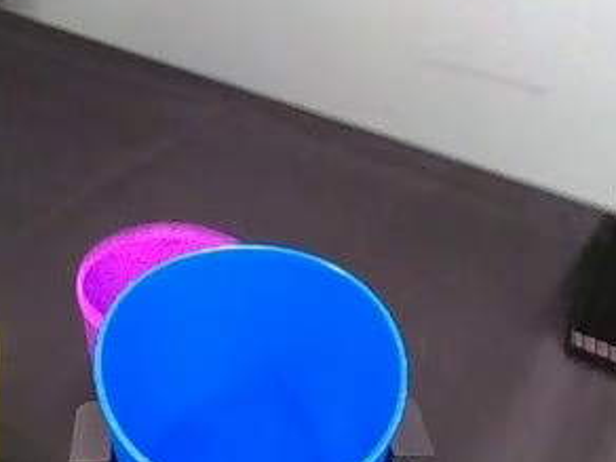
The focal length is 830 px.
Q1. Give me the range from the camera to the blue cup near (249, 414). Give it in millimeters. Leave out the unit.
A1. 200

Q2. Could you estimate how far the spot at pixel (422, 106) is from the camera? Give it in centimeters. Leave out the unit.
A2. 84.1

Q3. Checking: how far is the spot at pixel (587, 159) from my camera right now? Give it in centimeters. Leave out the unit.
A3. 78.1

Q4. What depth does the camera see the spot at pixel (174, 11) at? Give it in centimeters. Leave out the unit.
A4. 95.3

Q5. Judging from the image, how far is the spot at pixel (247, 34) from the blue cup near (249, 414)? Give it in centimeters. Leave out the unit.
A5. 76.2

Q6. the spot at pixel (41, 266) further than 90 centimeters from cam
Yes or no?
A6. No.

